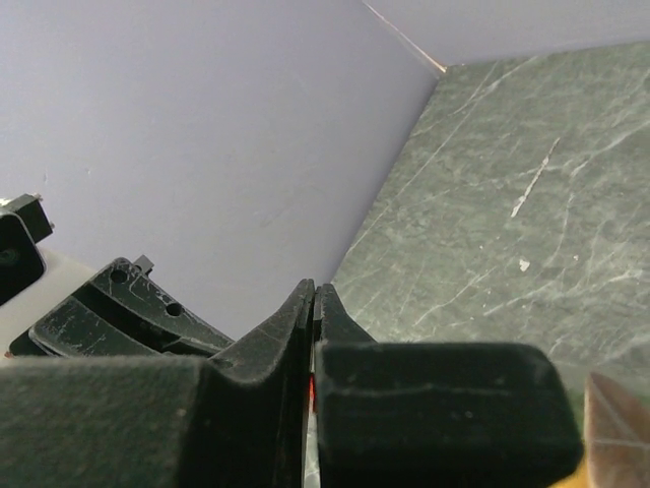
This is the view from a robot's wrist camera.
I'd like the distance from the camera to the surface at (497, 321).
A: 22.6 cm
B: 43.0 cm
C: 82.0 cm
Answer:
B: 43.0 cm
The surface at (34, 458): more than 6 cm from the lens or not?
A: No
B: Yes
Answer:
A: No
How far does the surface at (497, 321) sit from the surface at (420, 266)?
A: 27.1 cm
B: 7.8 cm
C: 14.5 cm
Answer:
C: 14.5 cm
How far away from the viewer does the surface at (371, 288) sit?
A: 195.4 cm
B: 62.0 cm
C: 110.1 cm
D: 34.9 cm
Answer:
B: 62.0 cm
